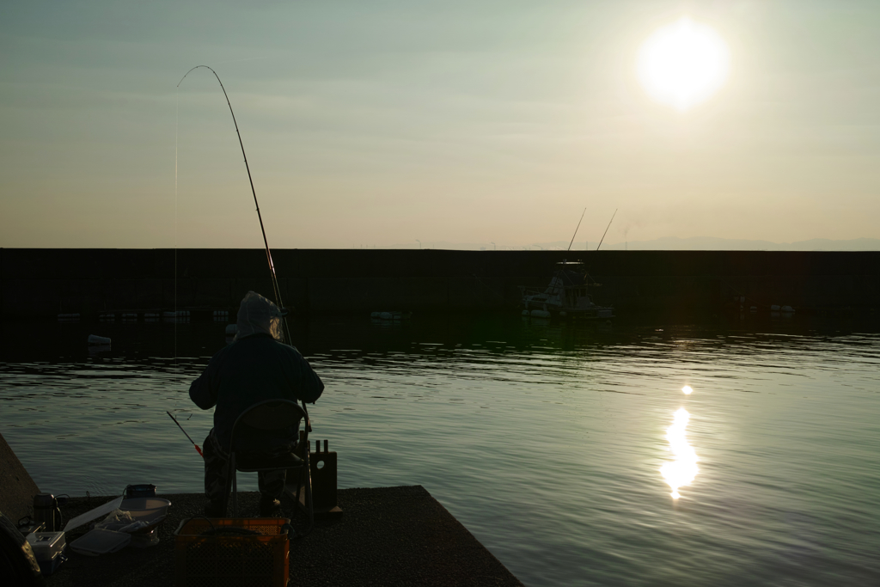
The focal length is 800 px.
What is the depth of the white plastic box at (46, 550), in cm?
423.0
